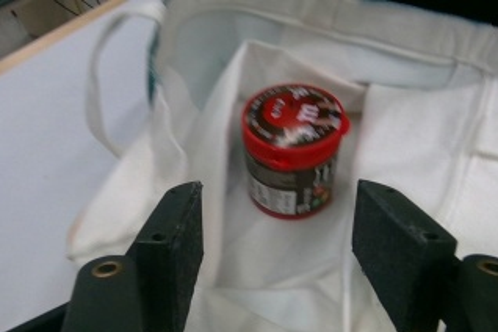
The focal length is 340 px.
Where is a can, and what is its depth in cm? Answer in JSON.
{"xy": [296, 124], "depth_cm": 20.1}
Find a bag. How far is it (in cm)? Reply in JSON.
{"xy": [439, 82], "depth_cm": 24.6}
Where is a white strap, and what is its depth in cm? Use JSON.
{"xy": [93, 101], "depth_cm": 35.5}
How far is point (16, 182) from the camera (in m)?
0.298
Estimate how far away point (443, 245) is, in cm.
6.9
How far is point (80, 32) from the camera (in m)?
0.466
